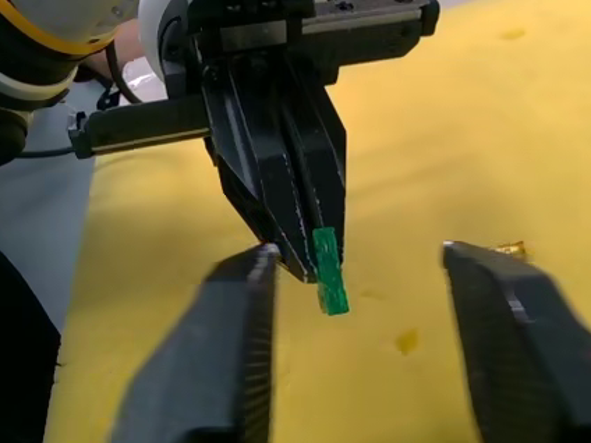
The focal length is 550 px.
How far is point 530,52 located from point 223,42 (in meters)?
0.32

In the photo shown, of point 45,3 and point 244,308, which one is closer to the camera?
point 244,308

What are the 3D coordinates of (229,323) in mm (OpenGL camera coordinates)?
(-8, -13, -69)

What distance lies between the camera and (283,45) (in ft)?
0.50

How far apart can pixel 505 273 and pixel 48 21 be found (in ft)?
0.78

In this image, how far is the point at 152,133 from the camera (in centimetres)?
16.0

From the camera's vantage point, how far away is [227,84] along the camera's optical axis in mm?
149

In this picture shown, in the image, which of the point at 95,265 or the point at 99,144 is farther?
the point at 95,265

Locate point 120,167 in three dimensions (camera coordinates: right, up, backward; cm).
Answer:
(-12.9, 4.0, -40.8)

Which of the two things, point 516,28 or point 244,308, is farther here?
point 516,28

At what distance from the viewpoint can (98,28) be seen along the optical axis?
0.812ft

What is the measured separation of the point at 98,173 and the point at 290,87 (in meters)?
0.30

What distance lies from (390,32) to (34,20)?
0.557 ft

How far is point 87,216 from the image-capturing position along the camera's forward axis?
379 mm

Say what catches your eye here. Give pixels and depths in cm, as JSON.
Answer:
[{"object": "green fuse", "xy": [329, 270], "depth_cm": 11.6}]

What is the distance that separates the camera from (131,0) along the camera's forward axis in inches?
9.13

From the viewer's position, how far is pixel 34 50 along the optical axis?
259 millimetres

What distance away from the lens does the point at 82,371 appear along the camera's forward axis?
28.9 cm
